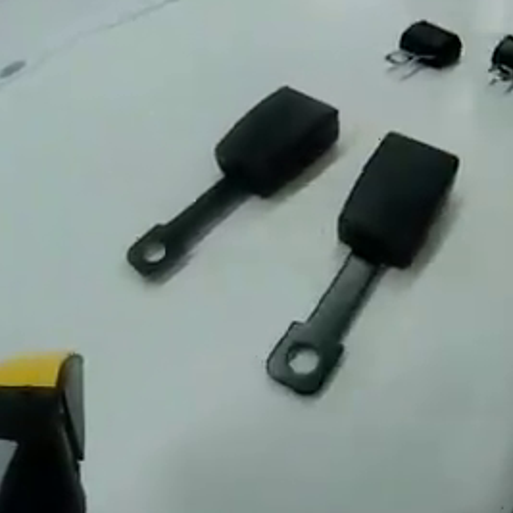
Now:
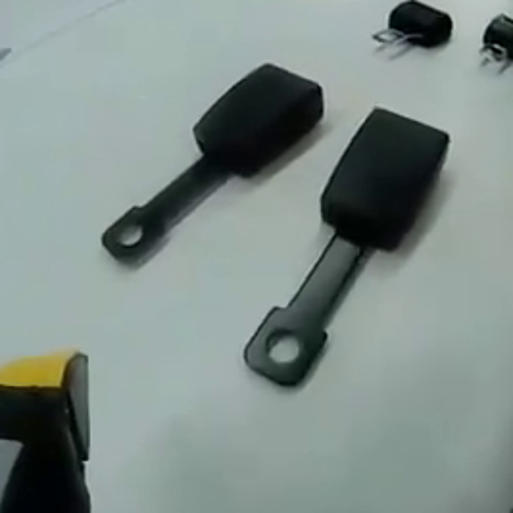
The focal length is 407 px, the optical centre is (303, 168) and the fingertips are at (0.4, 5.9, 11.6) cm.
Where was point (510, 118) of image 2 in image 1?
out of view
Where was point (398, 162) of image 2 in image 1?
[411, 184]
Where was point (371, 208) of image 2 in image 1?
[385, 228]
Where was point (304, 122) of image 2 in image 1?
[320, 144]
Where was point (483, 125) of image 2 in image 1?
[490, 145]
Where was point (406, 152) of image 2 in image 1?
[418, 175]
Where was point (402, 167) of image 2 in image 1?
[414, 189]
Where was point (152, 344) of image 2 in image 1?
[175, 356]
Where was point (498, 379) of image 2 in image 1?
[504, 393]
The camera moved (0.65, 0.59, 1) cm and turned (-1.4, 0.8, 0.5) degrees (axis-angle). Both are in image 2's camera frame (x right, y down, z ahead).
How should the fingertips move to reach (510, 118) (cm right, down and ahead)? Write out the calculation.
In image 1: out of view, so can't triangulate
Estimated depth ≈ 27.8 cm
Right of the camera ≈ 15.6 cm
Down from the camera ≈ -3.8 cm
Offset = (right, down, depth) - fingertips = (15.6, -3.8, 27.8) - (0.4, 5.9, 11.6) = (15.2, -9.7, 16.2) cm
Would closing now pinch that exact spot? no
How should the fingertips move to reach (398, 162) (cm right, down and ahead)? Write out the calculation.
In image 1: (411, 184)
Lens distortion: small
Without the rotation = (411, 184) rotated by (1.4, -0.8, -0.5) degrees = (405, 173)
Parallax in y = 173 - 162 = 11 px
Pixels from centre = 173 - 168 = 5 px
Depth = (focal length × move down - pixels from centre × move ahead) / parallax = (407 × 0.59 - 5 × 1) / 11 = (240.13 - 5) / 11 = 235.13 / 11 = 21.4 cm
Right of the camera = (x - centre x) × depth / focal length = (398 - 303) × 21.4 / 407 = 5.0 cm
Down from the camera = (y - centre y) × depth / focal length = (162 - 168) × 21.4 / 407 = -0.3 cm
Offset = (right, down, depth) - fingertips = (5.0, -0.3, 21.4) - (0.4, 5.9, 11.6) = (4.6, -6.2, 9.8) cm
Would closing now pinch that exact spot? no
